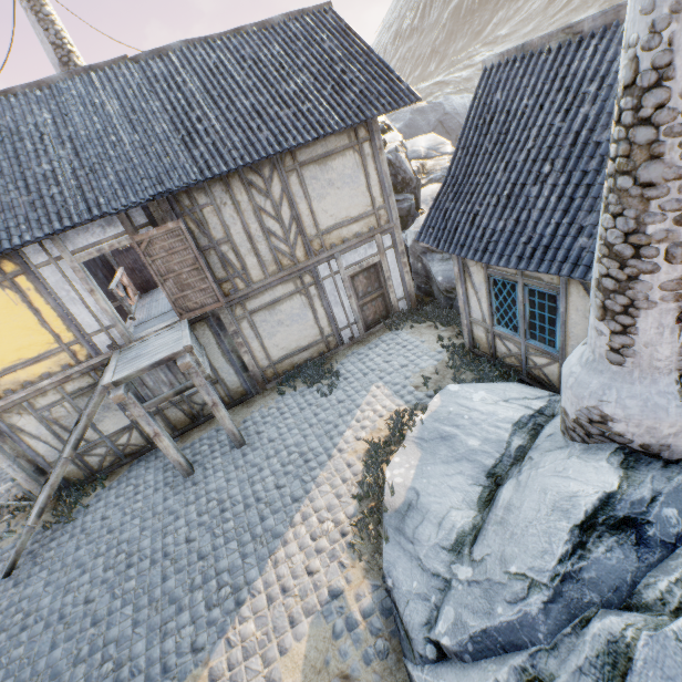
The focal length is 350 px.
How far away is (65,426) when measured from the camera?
8796mm

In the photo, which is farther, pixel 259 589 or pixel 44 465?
pixel 44 465

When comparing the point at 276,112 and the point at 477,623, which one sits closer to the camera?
the point at 477,623

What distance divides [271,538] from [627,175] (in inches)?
288

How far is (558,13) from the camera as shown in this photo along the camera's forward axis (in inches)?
1975

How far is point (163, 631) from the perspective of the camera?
18.9 feet

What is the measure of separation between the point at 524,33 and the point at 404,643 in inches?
2925

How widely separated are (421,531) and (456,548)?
59 cm

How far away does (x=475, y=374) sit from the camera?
856 centimetres

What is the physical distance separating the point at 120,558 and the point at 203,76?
11.3 metres

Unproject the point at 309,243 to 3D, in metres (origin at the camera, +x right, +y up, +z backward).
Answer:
(-0.87, 2.68, -9.67)

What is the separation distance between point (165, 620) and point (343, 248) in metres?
9.00

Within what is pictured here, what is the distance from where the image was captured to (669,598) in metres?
3.45

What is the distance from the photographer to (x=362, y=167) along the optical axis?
376 inches

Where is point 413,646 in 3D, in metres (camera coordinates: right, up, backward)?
(0.88, -3.70, -4.30)

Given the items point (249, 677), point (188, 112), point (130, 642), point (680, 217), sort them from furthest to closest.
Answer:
point (188, 112)
point (130, 642)
point (249, 677)
point (680, 217)

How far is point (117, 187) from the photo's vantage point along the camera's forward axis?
289 inches

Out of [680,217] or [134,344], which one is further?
[134,344]

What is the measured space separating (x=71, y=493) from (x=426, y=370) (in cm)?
979

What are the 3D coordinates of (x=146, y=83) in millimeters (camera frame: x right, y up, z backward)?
(-4811, 6372, -8722)

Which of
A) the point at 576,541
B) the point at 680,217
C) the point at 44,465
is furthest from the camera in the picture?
the point at 44,465

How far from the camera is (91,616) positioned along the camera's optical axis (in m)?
6.35

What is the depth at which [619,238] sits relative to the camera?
364cm
